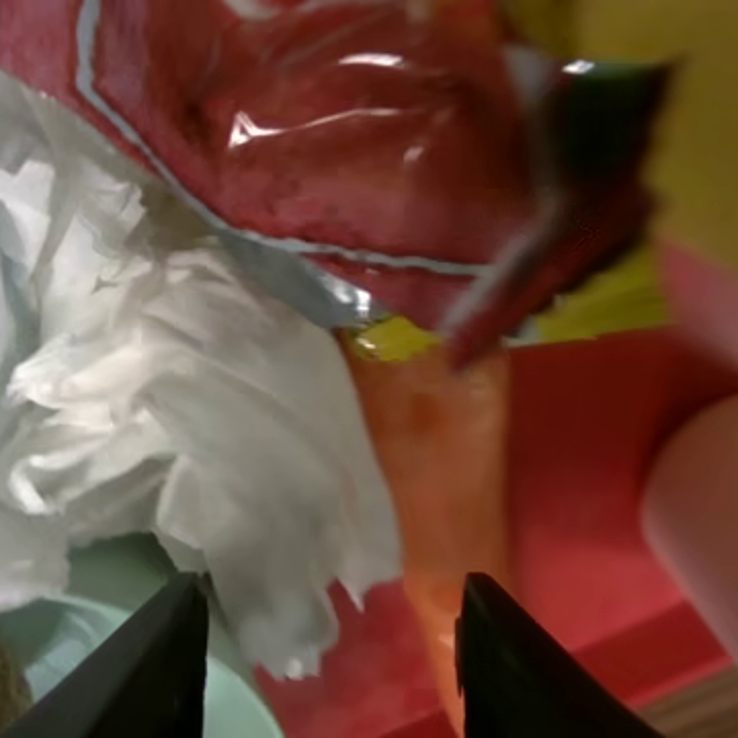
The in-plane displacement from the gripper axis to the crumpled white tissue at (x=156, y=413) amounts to 1.0 inches left and 0.9 inches up.
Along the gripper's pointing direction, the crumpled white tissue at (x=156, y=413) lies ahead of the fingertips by 0.7 inches.
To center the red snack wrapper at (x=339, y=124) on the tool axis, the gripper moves 0.0 inches right and 2.6 inches up.
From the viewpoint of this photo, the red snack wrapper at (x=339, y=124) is 2.4 inches away.
